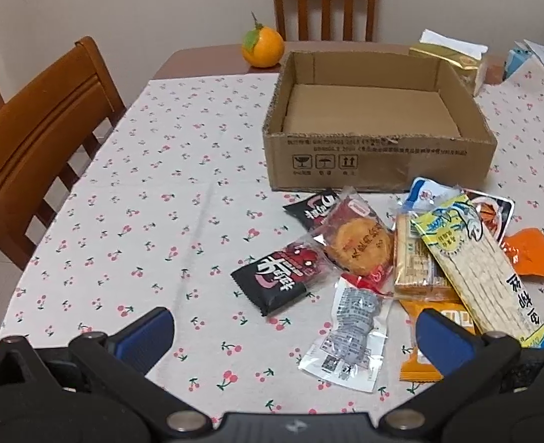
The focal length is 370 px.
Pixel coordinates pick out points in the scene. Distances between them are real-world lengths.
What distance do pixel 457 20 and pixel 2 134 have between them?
1533mm

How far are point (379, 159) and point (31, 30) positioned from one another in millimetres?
1850

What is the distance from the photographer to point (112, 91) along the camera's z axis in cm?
63.8

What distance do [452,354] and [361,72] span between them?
536 millimetres

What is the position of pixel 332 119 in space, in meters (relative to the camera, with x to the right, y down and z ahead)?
(0.082, -0.141, 0.498)

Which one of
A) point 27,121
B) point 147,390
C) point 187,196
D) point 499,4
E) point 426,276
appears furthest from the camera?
point 499,4

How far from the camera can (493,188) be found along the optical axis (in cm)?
40.0

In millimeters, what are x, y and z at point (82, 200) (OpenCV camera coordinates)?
(-254, -28, 451)

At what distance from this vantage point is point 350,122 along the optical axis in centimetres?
49.3

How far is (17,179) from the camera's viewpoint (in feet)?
1.47

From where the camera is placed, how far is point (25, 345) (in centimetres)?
7.9

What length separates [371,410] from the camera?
0.831ft

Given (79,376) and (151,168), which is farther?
(151,168)

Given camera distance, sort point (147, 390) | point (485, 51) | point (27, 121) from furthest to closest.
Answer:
point (485, 51) → point (27, 121) → point (147, 390)

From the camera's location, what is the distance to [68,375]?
0.08 meters

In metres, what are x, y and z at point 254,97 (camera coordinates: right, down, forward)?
(-0.031, -0.202, 0.587)

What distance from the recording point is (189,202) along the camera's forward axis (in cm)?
43.0

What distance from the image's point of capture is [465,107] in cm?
42.9

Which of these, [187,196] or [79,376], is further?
[187,196]

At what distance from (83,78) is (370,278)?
58.9cm

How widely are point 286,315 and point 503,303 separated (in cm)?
19.2

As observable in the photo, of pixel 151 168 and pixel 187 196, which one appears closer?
pixel 187 196

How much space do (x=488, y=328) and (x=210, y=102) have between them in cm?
52.0
